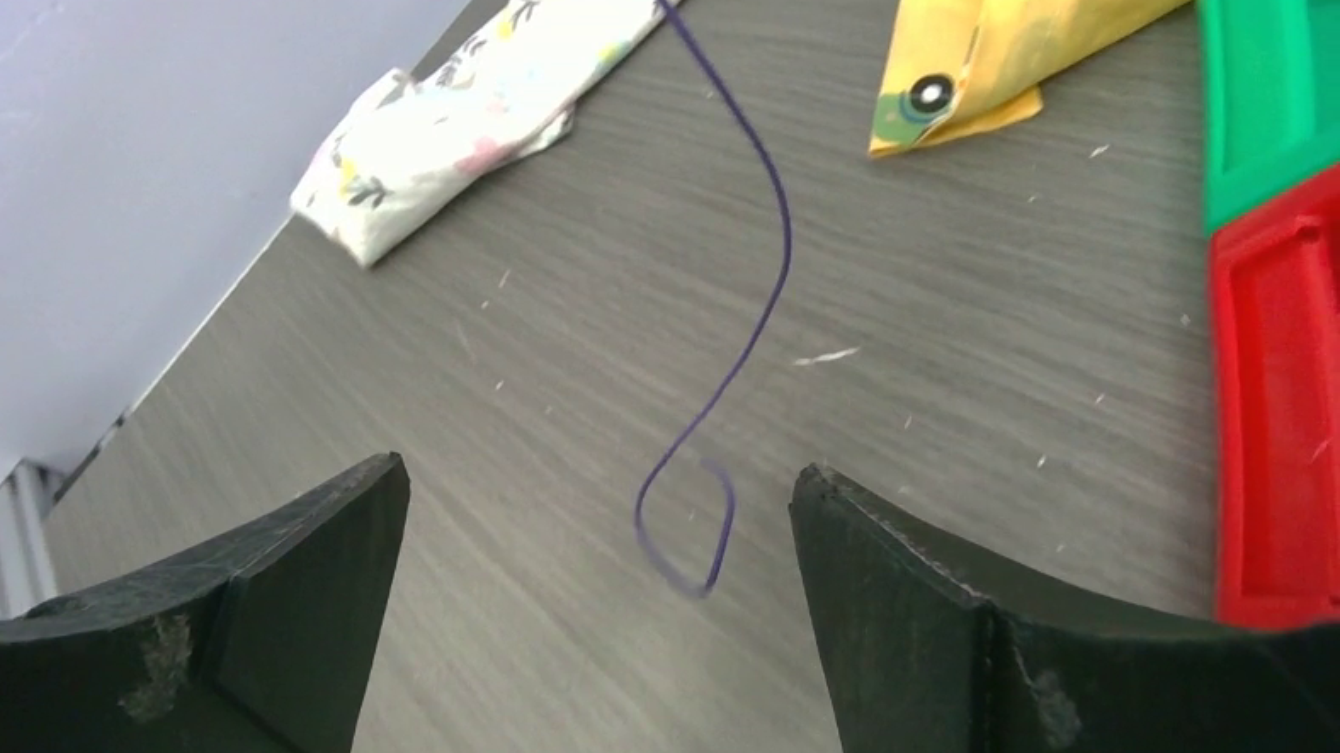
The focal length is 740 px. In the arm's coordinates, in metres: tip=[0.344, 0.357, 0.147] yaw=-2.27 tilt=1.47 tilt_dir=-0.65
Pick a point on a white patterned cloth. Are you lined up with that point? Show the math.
White patterned cloth: pixel (431, 131)
Spot straight below the gripper: (781, 636)
Error right in the picture ~ -0.154 m
Error up in the picture ~ 0.300 m
Picture right, in the arm's axes = (cos(yaw), sin(yaw)) = (cos(-2.27), sin(-2.27)) = (-0.644, -0.765)
Picture up, in the arm's axes = (-sin(yaw), cos(yaw)) = (0.765, -0.644)
Move = error right * picture right + error up * picture up = -0.154 * (-0.644, -0.765) + 0.300 * (0.765, -0.644) = (0.329, -0.075) m
New position = tip + move = (0.344, 0.357) + (0.329, -0.075) = (0.673, 0.282) m
Length of the move = sqrt(0.329**2 + (-0.075)**2) = 0.337 m
Lined up (within 0.02 m)? 0.337 >= 0.02, so no
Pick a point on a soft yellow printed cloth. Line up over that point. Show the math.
Soft yellow printed cloth: pixel (992, 29)
Spot straight below the gripper: (781, 636)
Error right in the picture ~ 0.121 m
Error up in the picture ~ 0.190 m
Picture right, in the arm's axes = (cos(yaw), sin(yaw)) = (cos(-2.27), sin(-2.27)) = (-0.644, -0.765)
Picture up, in the arm's axes = (-sin(yaw), cos(yaw)) = (0.765, -0.644)
Move = error right * picture right + error up * picture up = 0.121 * (-0.644, -0.765) + 0.190 * (0.765, -0.644) = (0.067, -0.215) m
New position = tip + move = (0.344, 0.357) + (0.067, -0.215) = (0.411, 0.142) m
Length of the move = sqrt(0.067**2 + (-0.215)**2) = 0.225 m
Lined up before the move (within 0.02 m)? 0.225 >= 0.02, so no
